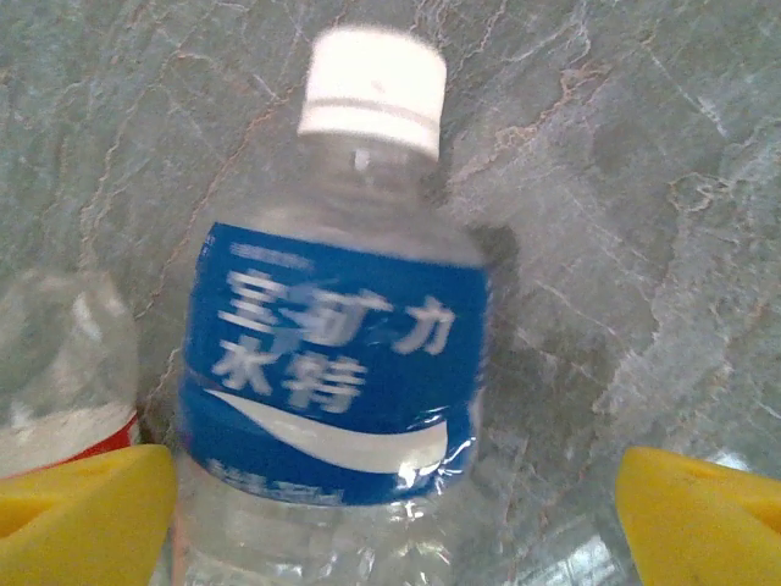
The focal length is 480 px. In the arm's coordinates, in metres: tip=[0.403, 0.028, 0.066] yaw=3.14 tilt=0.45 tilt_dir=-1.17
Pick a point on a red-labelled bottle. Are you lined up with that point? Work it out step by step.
Red-labelled bottle: pixel (61, 391)
Spot straight below the gripper: (397, 468)
Gap right in the picture ~ -0.083 m
Gap up in the picture ~ 0.010 m
Picture right, in the arm's axes = (cos(yaw), sin(yaw)) = (cos(3.14), sin(3.14)) = (-1.000, 0.002)
Picture up, in the arm's axes = (-sin(yaw), cos(yaw)) = (-0.002, -1.000)
Move = gap right * picture right + gap up * picture up = -0.083 * (-1.000, 0.002) + 0.010 * (-0.002, -1.000) = (0.083, -0.010) m
New position = tip + move = (0.403, 0.028) + (0.083, -0.010) = (0.486, 0.018) m
Distance to move = sqrt(0.083**2 + (-0.010)**2) = 0.084 m
Lined up (within 0.02 m)? 0.084 >= 0.02, so no
